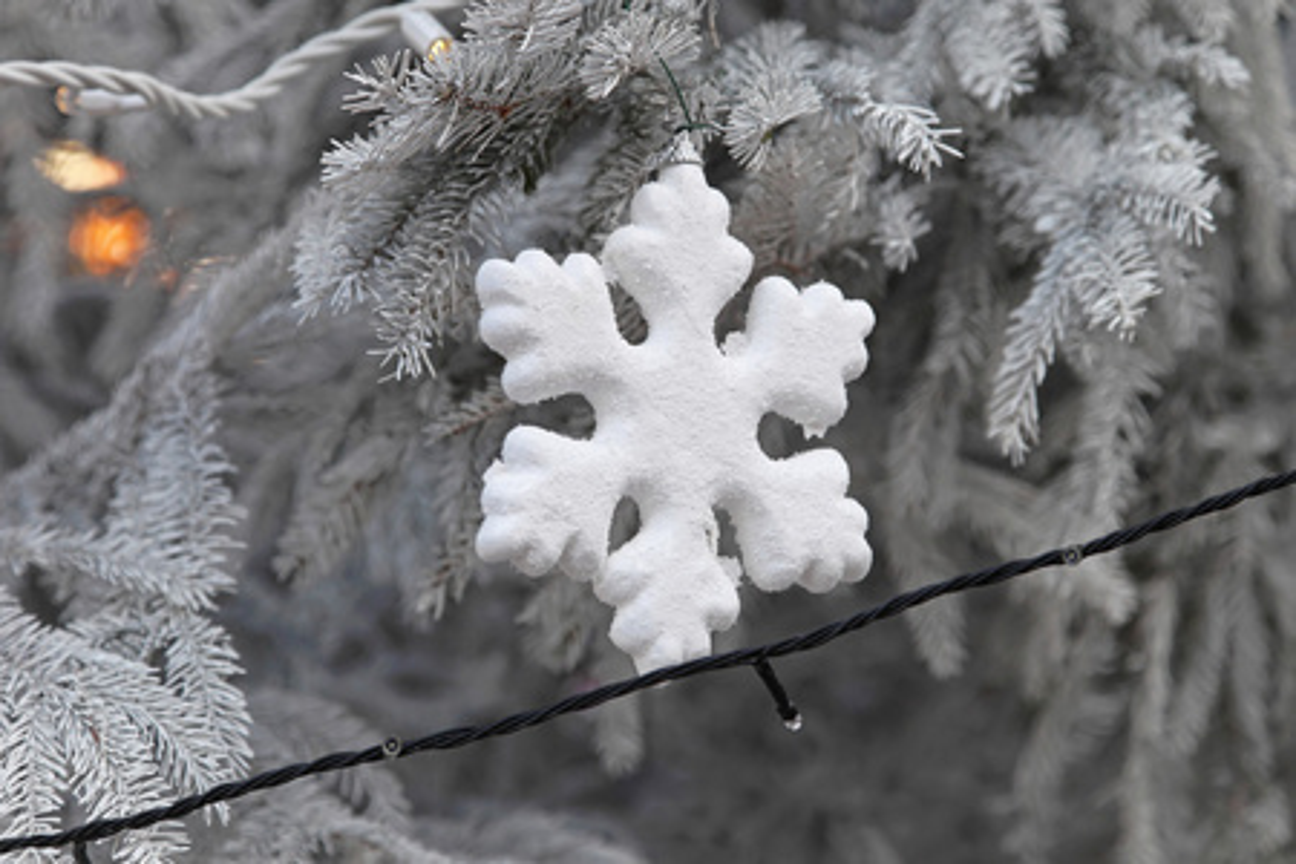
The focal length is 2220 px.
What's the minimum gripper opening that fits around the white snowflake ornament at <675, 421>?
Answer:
Roughly 13.5 cm
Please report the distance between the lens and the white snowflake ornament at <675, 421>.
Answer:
Roughly 64.4 cm
